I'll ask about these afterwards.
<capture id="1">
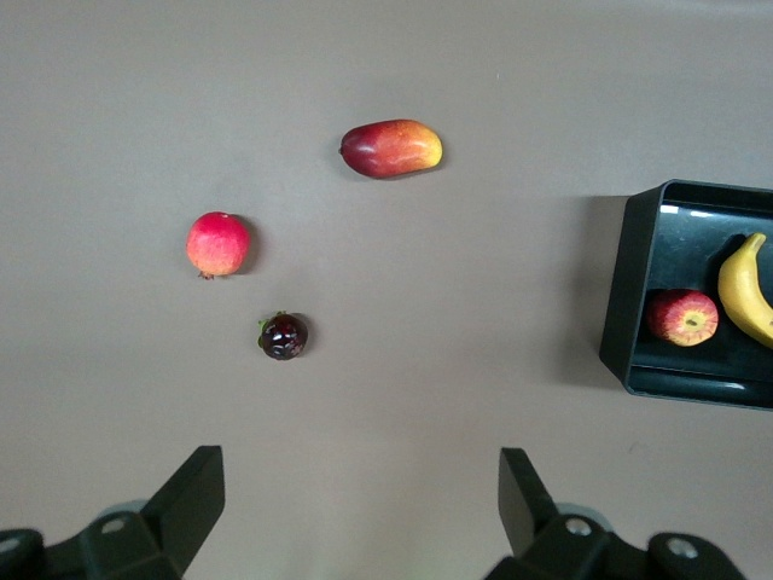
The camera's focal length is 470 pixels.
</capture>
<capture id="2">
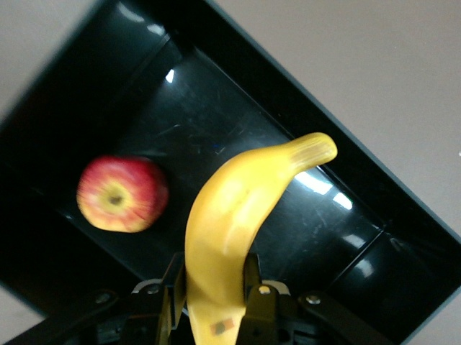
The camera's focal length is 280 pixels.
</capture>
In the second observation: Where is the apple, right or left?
left
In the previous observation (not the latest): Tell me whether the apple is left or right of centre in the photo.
right
